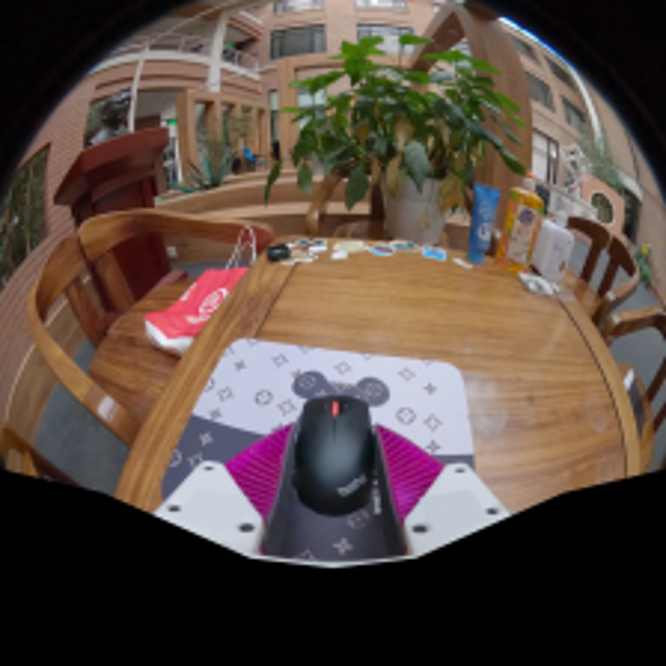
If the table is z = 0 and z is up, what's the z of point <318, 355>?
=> 0.0 cm
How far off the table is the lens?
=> 20.1 cm
